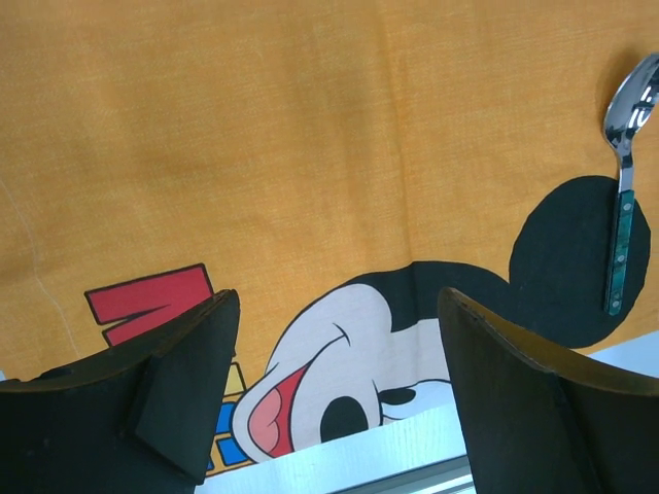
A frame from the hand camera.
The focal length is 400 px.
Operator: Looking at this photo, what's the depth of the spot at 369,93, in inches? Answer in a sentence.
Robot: From where the picture was taken, the spot at 369,93 is about 9.6 inches away.
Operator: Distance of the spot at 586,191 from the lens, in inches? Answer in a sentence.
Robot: The estimated depth of the spot at 586,191 from the camera is 12.1 inches.
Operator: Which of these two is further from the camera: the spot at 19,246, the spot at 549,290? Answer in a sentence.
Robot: Measured from the camera, the farther of the spot at 19,246 and the spot at 549,290 is the spot at 549,290.
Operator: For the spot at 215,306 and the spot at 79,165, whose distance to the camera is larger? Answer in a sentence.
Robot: Comparing the spot at 79,165 and the spot at 215,306, the more distant object is the spot at 79,165.
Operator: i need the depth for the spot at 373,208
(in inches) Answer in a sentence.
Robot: The spot at 373,208 is at a depth of 10.6 inches.
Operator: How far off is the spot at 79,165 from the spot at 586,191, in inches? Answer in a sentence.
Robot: As the crow flies, the spot at 586,191 to the spot at 79,165 is 13.7 inches.
